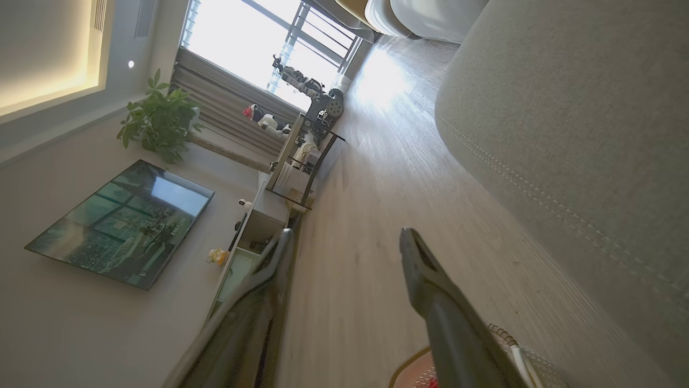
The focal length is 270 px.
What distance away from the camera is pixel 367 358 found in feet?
2.764

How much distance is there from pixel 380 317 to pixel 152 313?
162.5cm

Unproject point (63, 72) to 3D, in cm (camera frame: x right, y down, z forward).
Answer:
(-279.4, -120.6, 255.7)

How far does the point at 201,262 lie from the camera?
2.118 m

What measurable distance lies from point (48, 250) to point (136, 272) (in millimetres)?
545

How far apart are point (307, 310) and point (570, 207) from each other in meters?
1.491

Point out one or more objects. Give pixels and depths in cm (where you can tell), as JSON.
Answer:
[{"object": "bright window", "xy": [258, 48]}, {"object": "leafy green potted plant", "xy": [159, 116], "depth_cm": 298.0}]

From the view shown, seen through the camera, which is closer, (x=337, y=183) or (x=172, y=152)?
(x=337, y=183)

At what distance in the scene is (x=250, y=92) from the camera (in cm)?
356.3

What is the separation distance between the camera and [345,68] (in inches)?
137.23

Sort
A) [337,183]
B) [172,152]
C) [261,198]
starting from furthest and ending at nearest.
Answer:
1. [172,152]
2. [261,198]
3. [337,183]

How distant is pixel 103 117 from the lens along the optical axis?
2.936 m

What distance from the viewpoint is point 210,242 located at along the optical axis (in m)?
2.283

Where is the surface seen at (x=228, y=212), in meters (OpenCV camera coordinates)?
(-1.118, 0.192, 2.613)

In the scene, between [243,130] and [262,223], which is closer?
[262,223]

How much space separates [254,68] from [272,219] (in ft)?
7.692

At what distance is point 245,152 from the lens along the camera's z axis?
3.305 metres

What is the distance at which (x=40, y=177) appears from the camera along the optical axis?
7.040 ft
